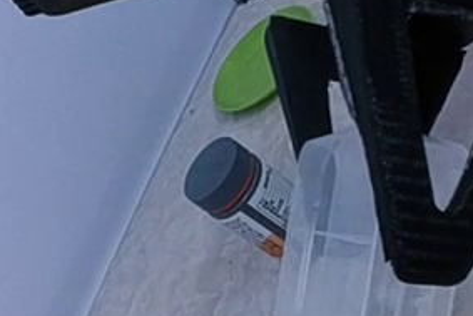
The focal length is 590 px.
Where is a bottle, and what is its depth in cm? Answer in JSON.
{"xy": [229, 183], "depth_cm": 38.1}
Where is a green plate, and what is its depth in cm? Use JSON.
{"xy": [244, 82], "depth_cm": 67.3}
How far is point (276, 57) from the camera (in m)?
0.191
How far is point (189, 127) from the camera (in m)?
0.723
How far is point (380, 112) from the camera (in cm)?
10.8
